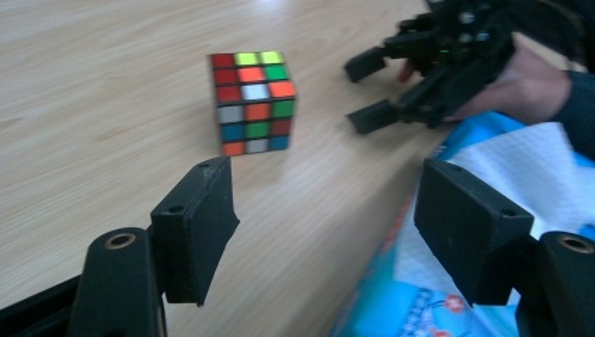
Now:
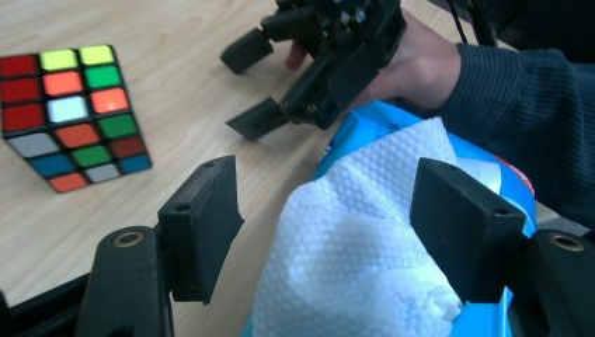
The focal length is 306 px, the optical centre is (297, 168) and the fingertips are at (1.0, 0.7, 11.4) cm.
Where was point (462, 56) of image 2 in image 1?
[569, 81]
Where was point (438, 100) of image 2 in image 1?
[541, 119]
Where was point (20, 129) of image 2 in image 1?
[227, 102]
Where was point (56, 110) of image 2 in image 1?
[248, 92]
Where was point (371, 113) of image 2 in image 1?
[486, 119]
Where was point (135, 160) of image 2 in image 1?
[280, 140]
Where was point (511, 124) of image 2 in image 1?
out of view
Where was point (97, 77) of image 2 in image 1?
[272, 72]
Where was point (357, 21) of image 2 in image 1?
[477, 41]
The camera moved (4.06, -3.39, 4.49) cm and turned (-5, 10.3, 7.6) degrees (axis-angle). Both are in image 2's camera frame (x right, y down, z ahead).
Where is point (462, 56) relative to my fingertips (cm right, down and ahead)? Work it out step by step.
In image 1: (569, 81)
Lens distortion: small
Corrected for the turn = (569, 81) rotated by (5, -10.3, -7.6) degrees = (476, 35)
Parallax in y = 35 - 56 = -21 px
Pixels from centre = 35 - 168 = -133 px
Depth = (focal length * move down - pixels from centre * move ahead) / parallax = (306 * (-3.39) - (-133) * 4.49) / (-21) = (-1037.34 - (-597.17)) / (-21) = -440.17 / (-21) = 21.0 cm
Right of the camera = (x - centre x) * depth / focal length = (462 - 297) * 21.0 / 306 = 11.3 cm
Down from the camera = (y - centre y) * depth / focal length = (56 - 168) * 21.0 / 306 = -7.7 cm
From the fingertips = (right, down, depth) - fingertips = (11.3, -7.7, 21.0) - (1.0, 0.7, 11.4) = (10.3, -8.4, 9.6) cm
Between the fingers? no
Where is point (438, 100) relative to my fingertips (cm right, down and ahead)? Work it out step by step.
In image 1: (541, 119)
Lens distortion: small
Corrected for the turn = (541, 119) rotated by (5, -10.3, -7.6) degrees = (456, 73)
Parallax in y = 73 - 100 = -27 px
Pixels from centre = 73 - 168 = -95 px
Depth = (focal length * move down - pixels from centre * move ahead) / parallax = (306 * (-3.39) - (-95) * 4.49) / (-27) = (-1037.34 - (-426.55)) / (-27) = -610.79 / (-27) = 22.6 cm
Right of the camera = (x - centre x) * depth / focal length = (438 - 297) * 22.6 / 306 = 10.4 cm
Down from the camera = (y - centre y) * depth / focal length = (100 - 168) * 22.6 / 306 = -5.0 cm
From the fingertips = (right, down, depth) - fingertips = (10.4, -5.0, 22.6) - (1.0, 0.7, 11.4) = (9.4, -5.7, 11.2) cm
Between the fingers? no
